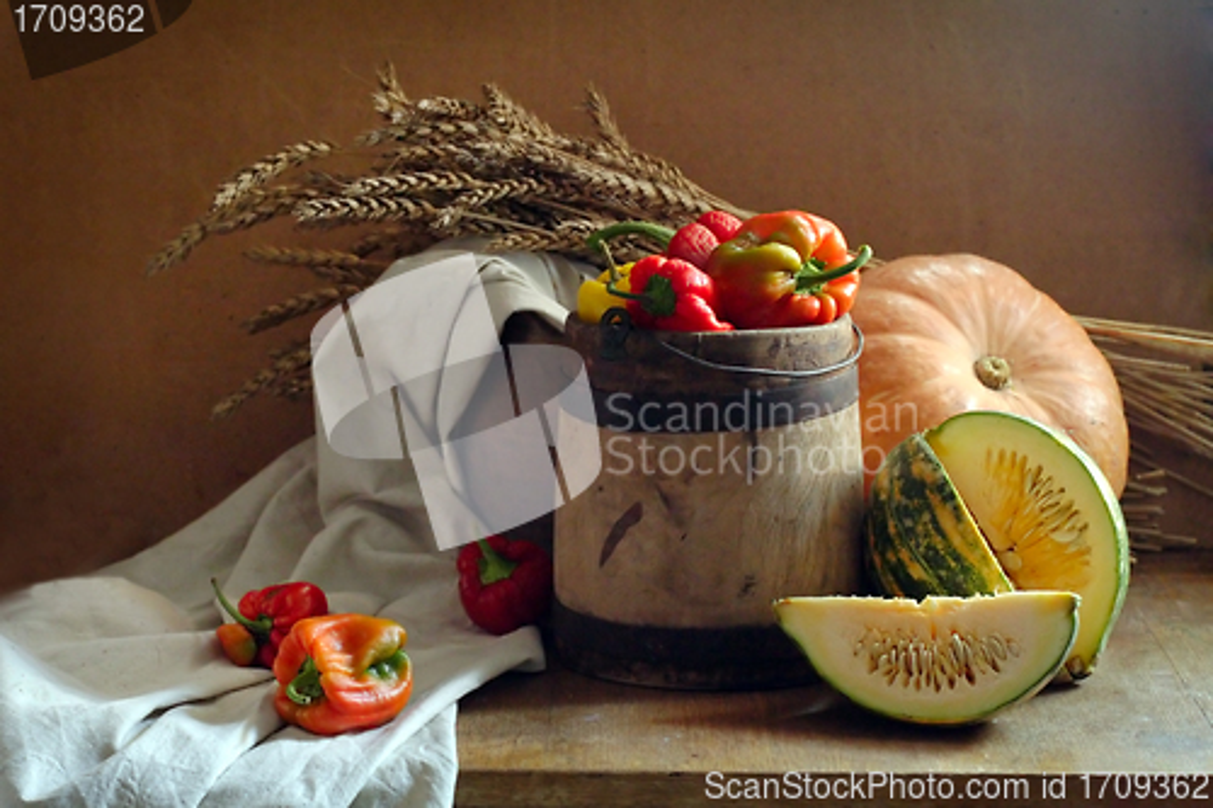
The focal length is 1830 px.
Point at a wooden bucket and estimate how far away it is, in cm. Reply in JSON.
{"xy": [707, 503], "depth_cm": 129.5}
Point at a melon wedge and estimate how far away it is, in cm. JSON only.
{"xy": [935, 649], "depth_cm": 123.7}
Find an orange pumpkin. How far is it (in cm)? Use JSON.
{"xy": [978, 357], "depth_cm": 153.2}
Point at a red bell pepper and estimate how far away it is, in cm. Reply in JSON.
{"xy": [784, 272], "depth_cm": 129.4}
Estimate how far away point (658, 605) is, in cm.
131.4
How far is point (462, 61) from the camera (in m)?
1.690
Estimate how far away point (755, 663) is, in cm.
132.0
